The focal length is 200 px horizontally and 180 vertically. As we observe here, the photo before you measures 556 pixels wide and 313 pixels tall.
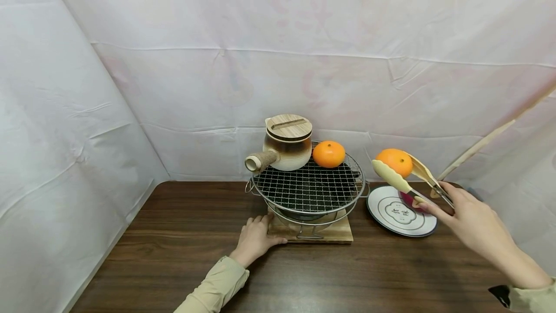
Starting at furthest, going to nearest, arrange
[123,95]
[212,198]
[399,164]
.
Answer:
[212,198], [123,95], [399,164]

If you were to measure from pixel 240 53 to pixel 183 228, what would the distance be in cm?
50.7

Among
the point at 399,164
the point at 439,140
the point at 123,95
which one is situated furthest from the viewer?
the point at 439,140

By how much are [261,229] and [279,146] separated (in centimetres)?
21.0

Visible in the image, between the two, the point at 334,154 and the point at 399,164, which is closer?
the point at 399,164

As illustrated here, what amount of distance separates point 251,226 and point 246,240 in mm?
43

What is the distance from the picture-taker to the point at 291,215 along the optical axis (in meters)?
0.507

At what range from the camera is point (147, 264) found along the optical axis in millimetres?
480

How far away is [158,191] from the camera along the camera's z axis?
2.205 ft

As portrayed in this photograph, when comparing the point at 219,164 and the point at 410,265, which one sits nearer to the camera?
the point at 410,265

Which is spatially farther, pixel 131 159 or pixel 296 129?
pixel 131 159

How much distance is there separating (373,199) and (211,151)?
1.635 ft

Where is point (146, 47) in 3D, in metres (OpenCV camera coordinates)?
(-0.253, -0.228, 0.384)

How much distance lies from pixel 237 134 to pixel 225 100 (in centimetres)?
10.4

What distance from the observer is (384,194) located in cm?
61.0

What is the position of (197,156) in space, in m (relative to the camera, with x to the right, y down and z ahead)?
(-0.243, 0.003, 0.602)

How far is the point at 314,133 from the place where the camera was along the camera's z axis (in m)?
0.552

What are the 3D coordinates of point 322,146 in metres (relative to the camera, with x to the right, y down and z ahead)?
(0.101, -0.023, 0.472)

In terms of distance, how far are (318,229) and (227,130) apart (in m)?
0.365

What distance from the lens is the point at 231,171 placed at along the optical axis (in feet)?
2.133

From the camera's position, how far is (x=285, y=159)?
0.443 metres

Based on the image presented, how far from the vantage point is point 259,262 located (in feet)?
1.562

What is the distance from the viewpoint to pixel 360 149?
22.19 inches
